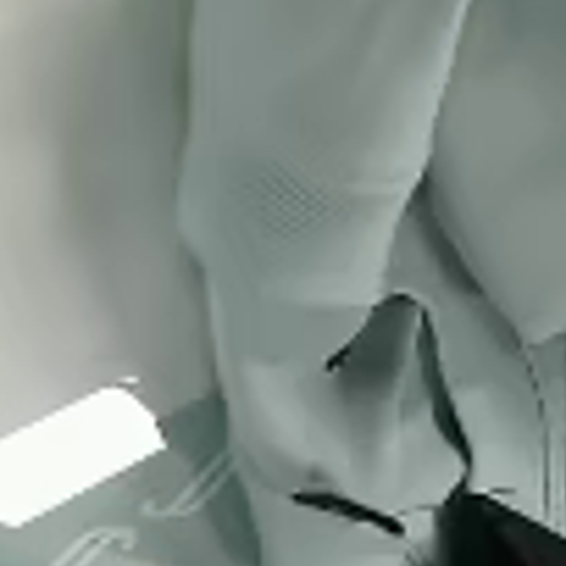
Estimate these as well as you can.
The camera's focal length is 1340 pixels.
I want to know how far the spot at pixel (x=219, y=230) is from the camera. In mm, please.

The camera is 226 millimeters from the spot at pixel (x=219, y=230).

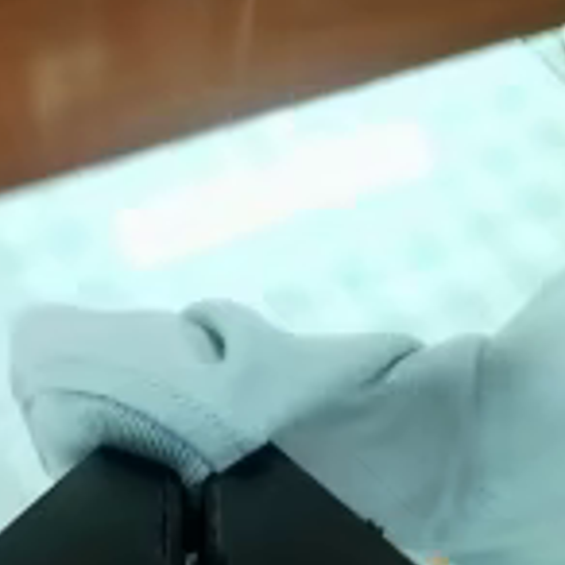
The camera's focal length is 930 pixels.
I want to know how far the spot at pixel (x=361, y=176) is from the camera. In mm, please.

The camera is 950 millimeters from the spot at pixel (x=361, y=176).

